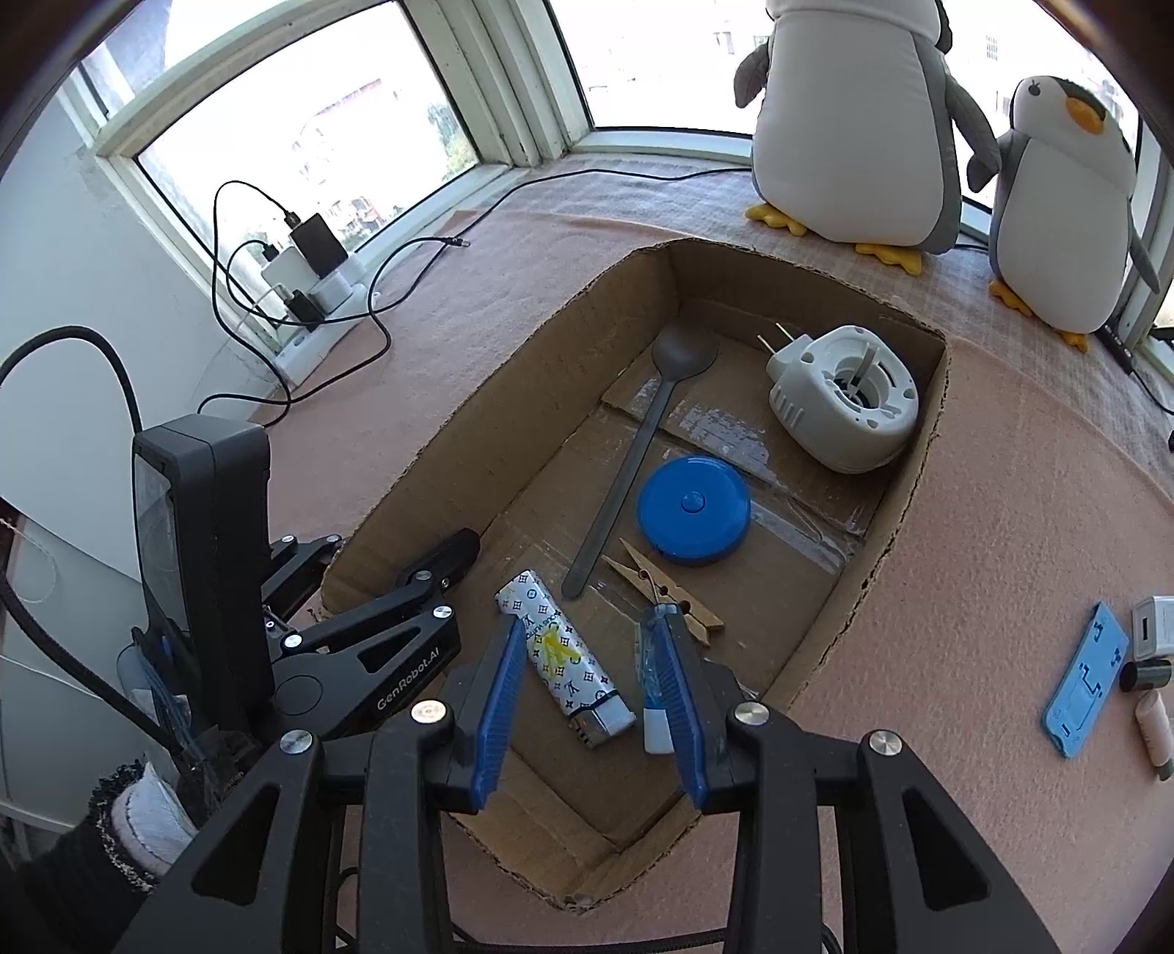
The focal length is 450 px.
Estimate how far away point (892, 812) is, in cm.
4.6
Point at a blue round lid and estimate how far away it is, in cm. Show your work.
Position in the image: (695, 505)
Edges: (637, 510), (750, 510)
Size in the image = 750 - 637 = 113 px
Actual size: about 4.9 cm
Depth = focal length * actual size / size in the image = 450 * 4.9 / 113 = 19.5 cm
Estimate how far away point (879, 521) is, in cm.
15.4
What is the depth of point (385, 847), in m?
0.045
